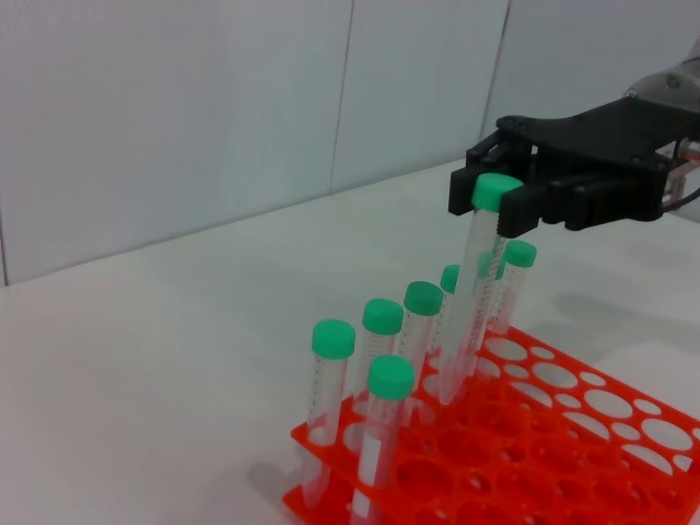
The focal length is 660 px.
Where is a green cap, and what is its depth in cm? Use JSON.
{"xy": [389, 382], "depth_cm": 29.6}
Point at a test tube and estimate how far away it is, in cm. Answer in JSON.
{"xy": [334, 336], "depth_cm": 32.0}
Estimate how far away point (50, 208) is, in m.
0.543
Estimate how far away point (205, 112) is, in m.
0.627
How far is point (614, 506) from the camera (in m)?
0.351
